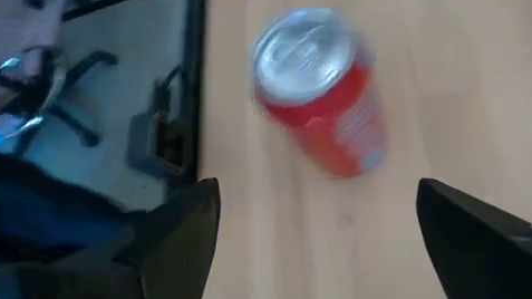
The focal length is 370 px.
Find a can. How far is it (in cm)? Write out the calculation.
Location: (315, 90)
Endpoints: (288, 127), (367, 55)
Apparent span = √((367 - 288)² + (127 - 55)²) = 107 px
Real span ≈ 5.4 cm
Distance = focal length × real span / apparent span = 370 × 5.4 / 107 = 18.7 cm
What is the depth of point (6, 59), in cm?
183.3
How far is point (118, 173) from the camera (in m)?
1.451
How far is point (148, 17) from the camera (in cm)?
176.6
